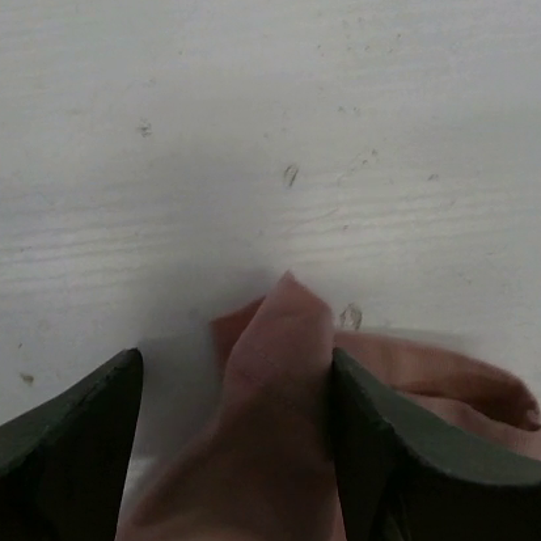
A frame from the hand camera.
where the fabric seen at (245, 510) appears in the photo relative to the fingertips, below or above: below
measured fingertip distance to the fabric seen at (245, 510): 4.1cm
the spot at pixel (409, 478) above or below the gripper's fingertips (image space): below
